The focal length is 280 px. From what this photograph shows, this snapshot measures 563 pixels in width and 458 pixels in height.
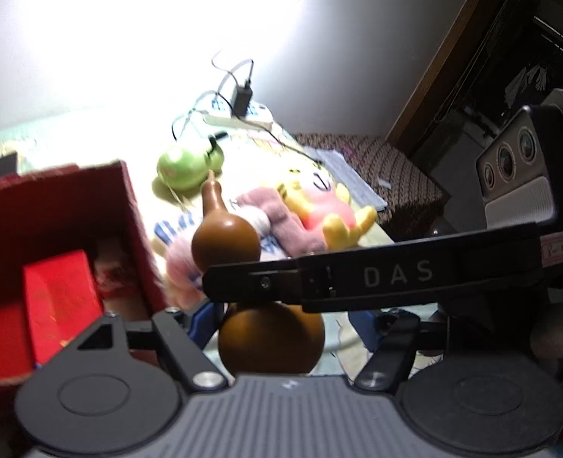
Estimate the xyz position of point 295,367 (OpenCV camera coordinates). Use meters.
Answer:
(0.006, 0.065, 0.123)

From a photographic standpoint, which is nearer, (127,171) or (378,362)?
(378,362)

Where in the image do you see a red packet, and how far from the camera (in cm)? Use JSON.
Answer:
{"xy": [62, 294], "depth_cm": 22.1}

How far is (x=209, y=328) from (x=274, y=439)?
84mm

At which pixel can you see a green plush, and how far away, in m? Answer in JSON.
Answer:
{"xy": [185, 165], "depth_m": 0.420}

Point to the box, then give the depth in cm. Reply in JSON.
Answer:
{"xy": [132, 218], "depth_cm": 24.4}

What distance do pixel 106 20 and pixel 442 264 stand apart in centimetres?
61.2

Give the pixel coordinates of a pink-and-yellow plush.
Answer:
[322,207]

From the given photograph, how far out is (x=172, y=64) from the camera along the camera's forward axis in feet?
1.680

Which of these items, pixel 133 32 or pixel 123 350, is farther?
pixel 133 32

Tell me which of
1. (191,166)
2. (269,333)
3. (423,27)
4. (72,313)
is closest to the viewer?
(269,333)

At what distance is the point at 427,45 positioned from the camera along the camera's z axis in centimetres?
116.9

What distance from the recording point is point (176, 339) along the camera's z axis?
0.262 ft

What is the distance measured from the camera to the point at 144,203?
16.15 inches

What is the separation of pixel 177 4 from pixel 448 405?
64.7cm

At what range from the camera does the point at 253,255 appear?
197 millimetres

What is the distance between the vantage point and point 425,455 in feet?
0.111

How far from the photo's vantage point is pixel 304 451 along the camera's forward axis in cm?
3.9

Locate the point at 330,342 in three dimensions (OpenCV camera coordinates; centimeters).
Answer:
(6.0, 14.0, 33.1)

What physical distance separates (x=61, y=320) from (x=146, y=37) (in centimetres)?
52.1

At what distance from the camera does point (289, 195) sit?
45.8 centimetres

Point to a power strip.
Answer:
[242, 118]
